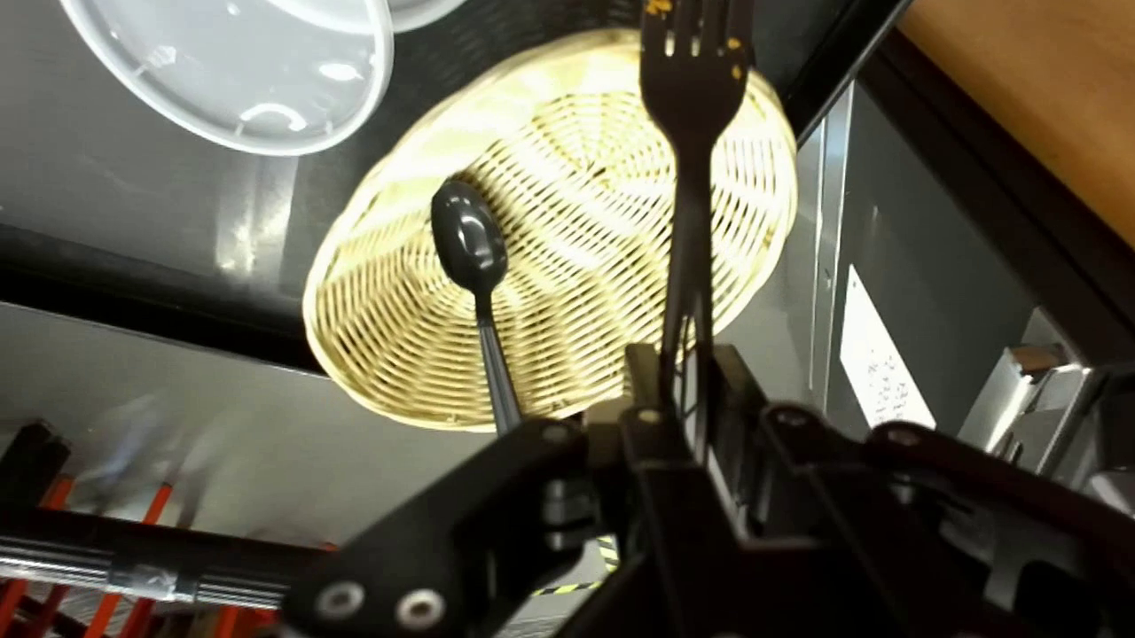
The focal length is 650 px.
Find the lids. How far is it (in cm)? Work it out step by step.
Location: (222, 71)
Endpoints: (116, 78), (389, 78)
Span in the image = 389 - 116 = 273 px
Physical span: about 11.0 cm
Depth = focal length * physical span / span in the image = 650 * 11.0 / 273 = 26.2 cm
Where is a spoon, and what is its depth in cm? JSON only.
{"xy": [470, 237], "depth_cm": 30.7}
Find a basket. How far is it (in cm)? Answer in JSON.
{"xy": [585, 309], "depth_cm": 34.3}
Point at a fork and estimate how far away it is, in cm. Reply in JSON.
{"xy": [695, 101], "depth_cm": 15.5}
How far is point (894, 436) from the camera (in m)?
0.120
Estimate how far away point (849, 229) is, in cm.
89.5
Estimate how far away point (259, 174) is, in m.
0.305
